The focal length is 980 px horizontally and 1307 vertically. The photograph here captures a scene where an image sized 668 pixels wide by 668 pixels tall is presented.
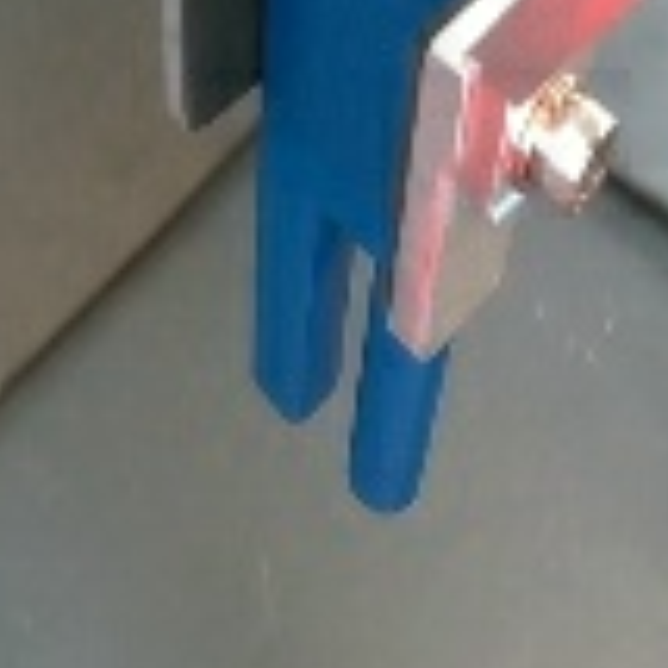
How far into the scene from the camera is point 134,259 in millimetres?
330

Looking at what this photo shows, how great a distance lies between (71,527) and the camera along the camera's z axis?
28.4cm

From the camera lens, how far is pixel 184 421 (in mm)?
306

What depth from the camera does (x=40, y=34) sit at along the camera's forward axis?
0.302 meters

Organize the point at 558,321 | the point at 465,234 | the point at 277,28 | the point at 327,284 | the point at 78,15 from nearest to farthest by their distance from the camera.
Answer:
the point at 465,234 → the point at 277,28 → the point at 327,284 → the point at 78,15 → the point at 558,321

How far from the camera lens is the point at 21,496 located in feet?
0.940

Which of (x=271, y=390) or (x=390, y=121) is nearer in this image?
(x=390, y=121)

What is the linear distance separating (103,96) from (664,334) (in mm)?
199

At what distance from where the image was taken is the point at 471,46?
108 mm

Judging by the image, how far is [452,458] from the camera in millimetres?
310

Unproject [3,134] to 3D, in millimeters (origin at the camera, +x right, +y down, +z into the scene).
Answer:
(-101, -46, 294)

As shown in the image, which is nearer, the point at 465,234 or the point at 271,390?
the point at 465,234

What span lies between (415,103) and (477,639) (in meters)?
0.190

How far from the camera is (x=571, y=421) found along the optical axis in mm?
322

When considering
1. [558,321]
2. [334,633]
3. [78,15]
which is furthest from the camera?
[558,321]

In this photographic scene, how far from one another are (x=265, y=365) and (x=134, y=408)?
11.8cm

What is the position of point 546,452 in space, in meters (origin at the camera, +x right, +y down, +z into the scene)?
(0.067, 0.028, 0.315)

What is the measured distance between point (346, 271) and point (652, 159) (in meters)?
0.211

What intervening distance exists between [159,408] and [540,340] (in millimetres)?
129

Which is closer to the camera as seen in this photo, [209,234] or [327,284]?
[327,284]

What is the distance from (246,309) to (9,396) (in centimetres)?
8.0

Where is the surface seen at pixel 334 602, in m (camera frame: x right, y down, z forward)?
(0.000, 0.058, 0.282)

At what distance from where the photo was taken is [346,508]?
0.975 feet
